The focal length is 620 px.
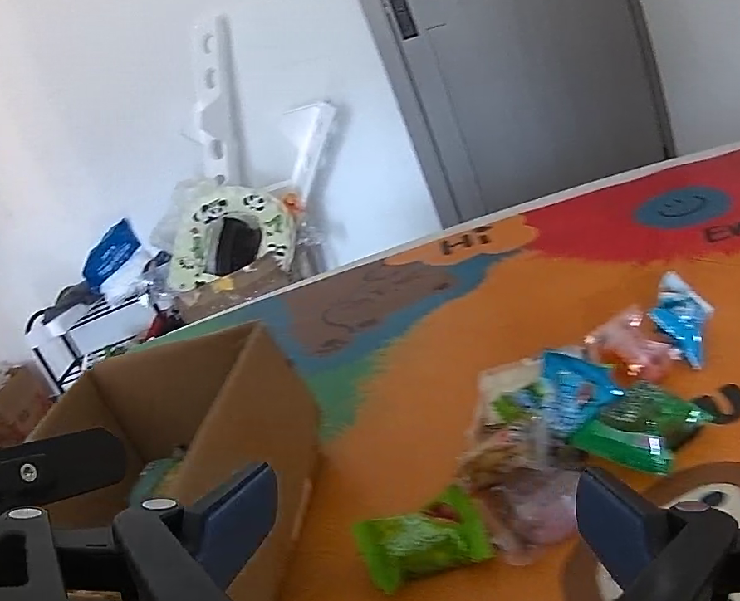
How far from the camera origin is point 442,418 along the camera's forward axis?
0.371 meters

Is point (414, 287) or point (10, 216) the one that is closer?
point (414, 287)

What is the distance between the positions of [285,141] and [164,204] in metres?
0.478

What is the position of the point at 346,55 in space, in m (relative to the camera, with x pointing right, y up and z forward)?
(-0.081, 0.752, 1.806)

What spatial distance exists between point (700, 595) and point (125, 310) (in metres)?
2.205

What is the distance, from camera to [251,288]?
1789 millimetres

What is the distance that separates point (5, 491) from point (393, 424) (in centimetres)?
27.7

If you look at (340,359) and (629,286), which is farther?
(340,359)

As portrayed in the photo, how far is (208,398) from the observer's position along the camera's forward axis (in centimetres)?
37.9

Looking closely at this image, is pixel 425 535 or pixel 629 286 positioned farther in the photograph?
pixel 629 286

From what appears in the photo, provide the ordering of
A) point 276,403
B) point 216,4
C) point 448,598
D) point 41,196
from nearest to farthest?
point 448,598 → point 276,403 → point 216,4 → point 41,196

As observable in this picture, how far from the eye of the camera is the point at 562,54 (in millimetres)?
1768

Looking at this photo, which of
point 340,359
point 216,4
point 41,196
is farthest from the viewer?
point 41,196

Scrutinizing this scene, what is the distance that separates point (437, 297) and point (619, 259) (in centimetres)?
15.4

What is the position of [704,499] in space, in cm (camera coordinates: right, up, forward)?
(14.7, -8.8, 23.7)

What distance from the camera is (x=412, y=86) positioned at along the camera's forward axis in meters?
1.840

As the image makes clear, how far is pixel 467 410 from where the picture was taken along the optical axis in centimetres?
36.9

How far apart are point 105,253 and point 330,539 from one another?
193.3 cm

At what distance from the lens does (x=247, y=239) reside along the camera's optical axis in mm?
1807

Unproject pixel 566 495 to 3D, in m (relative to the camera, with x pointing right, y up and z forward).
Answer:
(0.084, -0.084, 0.249)

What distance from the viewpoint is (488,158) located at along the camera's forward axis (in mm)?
1924

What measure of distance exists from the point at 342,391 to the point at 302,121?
1.542 meters

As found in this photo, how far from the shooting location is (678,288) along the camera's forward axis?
34.2 cm
